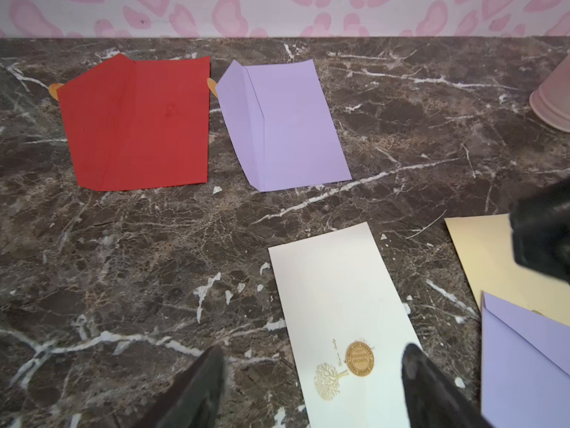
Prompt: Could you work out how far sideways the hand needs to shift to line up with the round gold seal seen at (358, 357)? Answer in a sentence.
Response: My estimate is 4.1 centimetres right.

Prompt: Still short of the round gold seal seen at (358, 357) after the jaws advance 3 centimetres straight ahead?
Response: yes

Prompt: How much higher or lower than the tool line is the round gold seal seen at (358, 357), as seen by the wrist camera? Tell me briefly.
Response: Should be 10.8 centimetres down.

